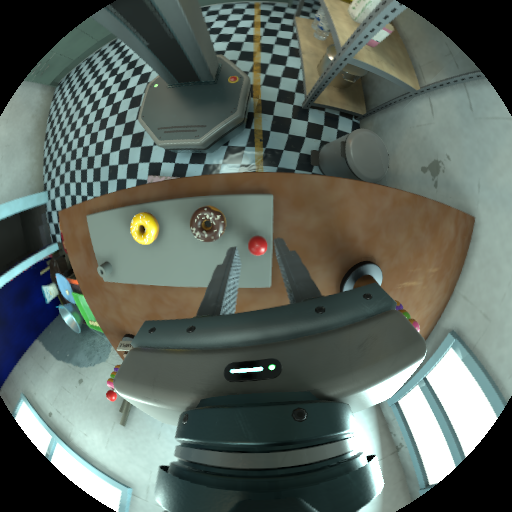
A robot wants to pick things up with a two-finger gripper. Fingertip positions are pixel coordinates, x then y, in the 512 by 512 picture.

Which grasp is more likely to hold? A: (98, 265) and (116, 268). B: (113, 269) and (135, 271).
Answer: A

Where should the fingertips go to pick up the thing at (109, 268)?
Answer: [[101, 258], [113, 277]]

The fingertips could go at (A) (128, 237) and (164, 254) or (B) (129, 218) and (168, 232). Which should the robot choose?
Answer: B

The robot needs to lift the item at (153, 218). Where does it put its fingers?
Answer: [[139, 205], [156, 247]]

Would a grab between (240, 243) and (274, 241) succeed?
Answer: Yes

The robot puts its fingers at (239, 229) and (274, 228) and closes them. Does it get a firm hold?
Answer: No

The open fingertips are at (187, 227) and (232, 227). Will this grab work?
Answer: Yes

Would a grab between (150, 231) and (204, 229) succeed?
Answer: No

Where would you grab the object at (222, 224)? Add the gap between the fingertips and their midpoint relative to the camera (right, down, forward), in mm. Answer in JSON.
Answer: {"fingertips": [[192, 203], [226, 241]], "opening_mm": 68, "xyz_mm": [-61, -44, 223]}

